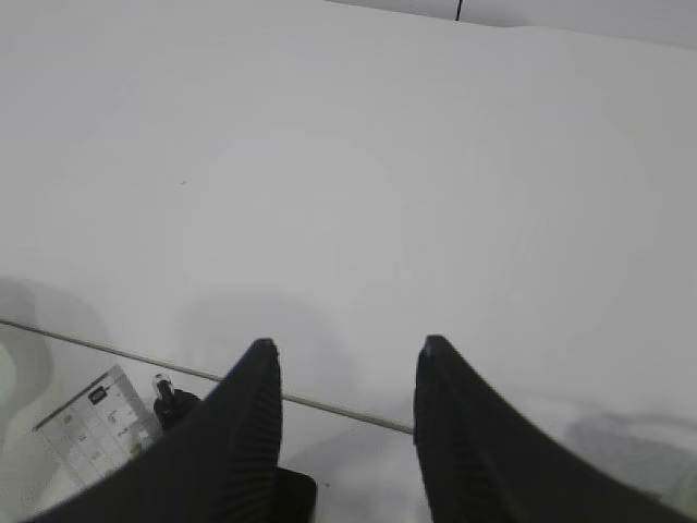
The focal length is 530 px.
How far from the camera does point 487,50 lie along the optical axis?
0.65m

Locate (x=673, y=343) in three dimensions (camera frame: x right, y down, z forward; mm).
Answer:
(224, 71, 373)

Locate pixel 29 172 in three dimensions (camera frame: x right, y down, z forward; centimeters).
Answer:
(-28.0, -6.0, 47.1)

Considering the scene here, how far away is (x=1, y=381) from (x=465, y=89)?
49.9 cm

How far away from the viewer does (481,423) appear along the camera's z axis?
0.08 meters

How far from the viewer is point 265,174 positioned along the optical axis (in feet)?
1.58

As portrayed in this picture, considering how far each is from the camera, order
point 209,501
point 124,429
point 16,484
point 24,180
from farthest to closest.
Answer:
point 24,180 > point 16,484 > point 124,429 > point 209,501

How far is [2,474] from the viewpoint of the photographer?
297 mm

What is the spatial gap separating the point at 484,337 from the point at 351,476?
132mm

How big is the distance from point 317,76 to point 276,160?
156 millimetres

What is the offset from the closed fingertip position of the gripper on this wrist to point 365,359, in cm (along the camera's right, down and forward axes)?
(1.1, 5.3, 23.5)

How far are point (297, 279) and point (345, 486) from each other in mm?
151

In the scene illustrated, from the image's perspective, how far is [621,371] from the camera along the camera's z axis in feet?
1.17

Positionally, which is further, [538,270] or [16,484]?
[538,270]

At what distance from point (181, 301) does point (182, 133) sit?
20.5 centimetres

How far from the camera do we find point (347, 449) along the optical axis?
315 millimetres

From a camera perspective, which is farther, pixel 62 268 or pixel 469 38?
pixel 469 38

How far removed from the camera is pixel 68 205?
0.45 metres

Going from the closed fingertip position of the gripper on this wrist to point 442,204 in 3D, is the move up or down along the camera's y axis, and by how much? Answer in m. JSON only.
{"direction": "up", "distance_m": 0.057}

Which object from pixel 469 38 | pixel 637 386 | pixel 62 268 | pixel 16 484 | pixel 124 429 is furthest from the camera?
pixel 469 38

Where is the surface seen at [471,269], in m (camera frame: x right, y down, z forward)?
(0.093, 0.022, 0.413)

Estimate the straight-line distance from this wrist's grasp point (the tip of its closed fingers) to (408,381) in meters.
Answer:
0.24

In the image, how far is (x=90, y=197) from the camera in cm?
45.2

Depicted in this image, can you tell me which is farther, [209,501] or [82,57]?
[82,57]

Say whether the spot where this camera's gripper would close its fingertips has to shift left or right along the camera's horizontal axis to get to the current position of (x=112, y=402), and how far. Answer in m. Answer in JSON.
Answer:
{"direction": "left", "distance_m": 0.076}

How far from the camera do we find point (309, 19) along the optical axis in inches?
27.43

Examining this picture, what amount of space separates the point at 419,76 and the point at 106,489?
592mm
